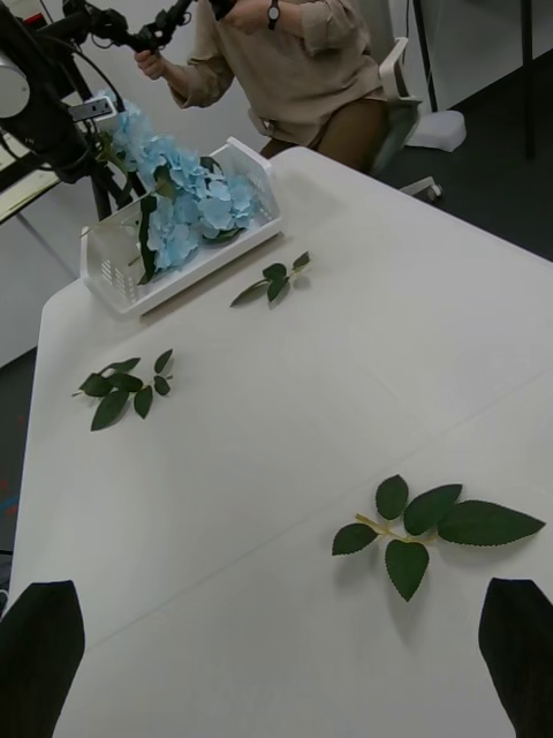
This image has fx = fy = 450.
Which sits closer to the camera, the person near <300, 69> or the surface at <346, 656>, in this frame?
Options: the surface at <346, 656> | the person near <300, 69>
the surface at <346, 656>
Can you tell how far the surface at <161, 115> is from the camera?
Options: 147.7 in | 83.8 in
83.8 in
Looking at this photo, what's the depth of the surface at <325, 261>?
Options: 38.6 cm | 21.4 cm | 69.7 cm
69.7 cm
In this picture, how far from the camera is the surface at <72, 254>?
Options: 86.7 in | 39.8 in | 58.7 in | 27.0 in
86.7 in
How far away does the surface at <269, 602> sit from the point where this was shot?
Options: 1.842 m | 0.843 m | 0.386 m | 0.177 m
0.386 m
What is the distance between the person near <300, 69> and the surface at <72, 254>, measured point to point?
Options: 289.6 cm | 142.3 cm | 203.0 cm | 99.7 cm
142.3 cm
